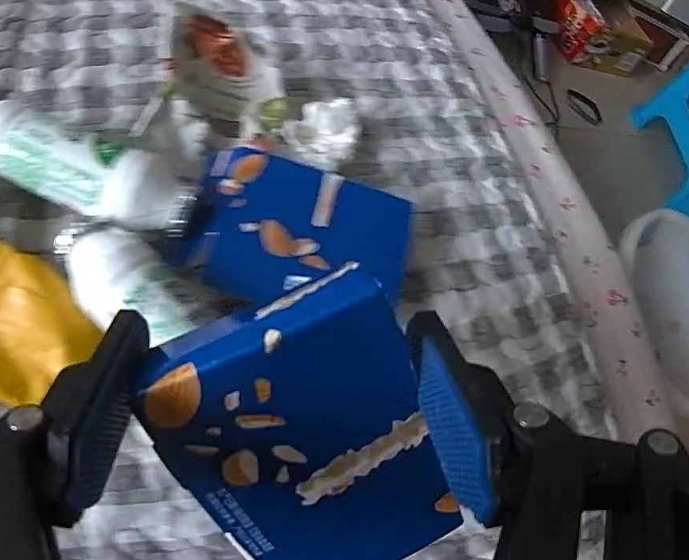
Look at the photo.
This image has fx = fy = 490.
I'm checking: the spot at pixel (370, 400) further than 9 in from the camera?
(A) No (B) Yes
(A)
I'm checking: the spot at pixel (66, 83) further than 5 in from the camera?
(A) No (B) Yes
(B)
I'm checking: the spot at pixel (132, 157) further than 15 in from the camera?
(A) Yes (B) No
(B)
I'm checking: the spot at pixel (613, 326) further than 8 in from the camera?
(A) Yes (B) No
(A)
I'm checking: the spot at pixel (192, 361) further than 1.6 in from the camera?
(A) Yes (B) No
(A)
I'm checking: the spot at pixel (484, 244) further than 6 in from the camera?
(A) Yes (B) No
(A)
